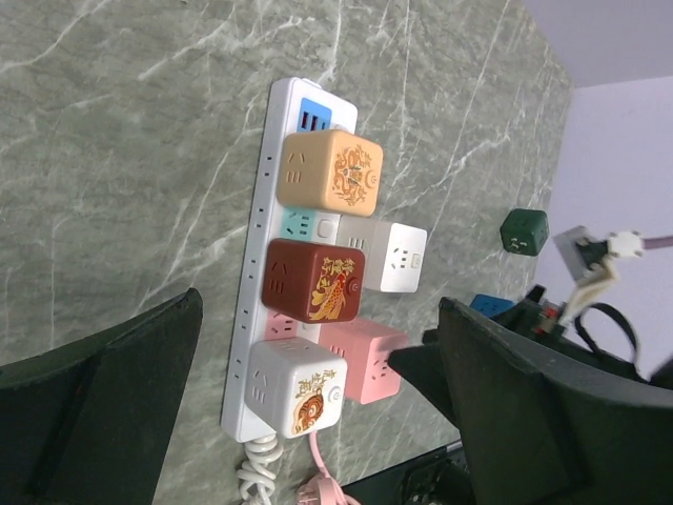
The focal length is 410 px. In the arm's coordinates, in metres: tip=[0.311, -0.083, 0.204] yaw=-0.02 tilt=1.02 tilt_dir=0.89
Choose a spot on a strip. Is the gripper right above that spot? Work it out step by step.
Strip: pixel (249, 276)
Going straight down, the gripper lands at: (131, 250)
Offset right in the picture ≈ 0.087 m
Offset up in the picture ≈ -0.027 m
Picture right, in the arm's axes = (cos(yaw), sin(yaw)) = (cos(-0.02), sin(-0.02)) = (1.000, -0.020)
Picture up, in the arm's axes = (-sin(yaw), cos(yaw)) = (0.020, 1.000)
Move = offset right × picture right + offset up × picture up = 0.087 × (1.000, -0.020) + (-0.027) × (0.020, 1.000) = (0.086, -0.029) m
Target = tip + move = (0.311, -0.083) + (0.086, -0.029) = (0.397, -0.112) m
Distance to move = √(0.086² + (-0.029)²) = 0.091 m
Lined up (within 0.02 m)? 0.091 ≥ 0.02, so no
